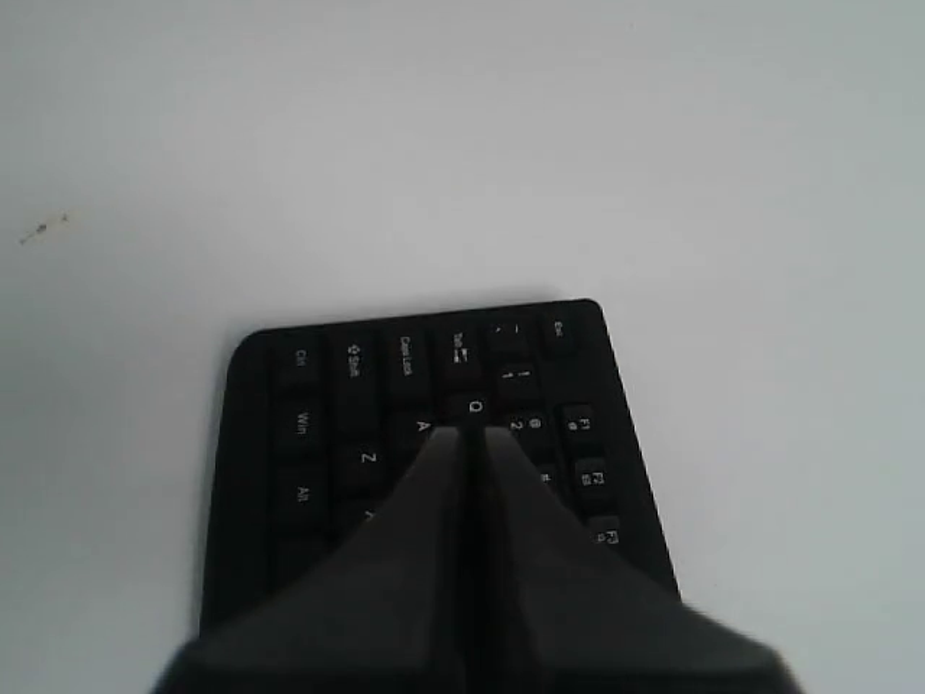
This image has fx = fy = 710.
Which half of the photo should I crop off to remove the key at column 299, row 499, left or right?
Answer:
left
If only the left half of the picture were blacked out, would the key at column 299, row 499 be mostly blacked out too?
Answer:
yes
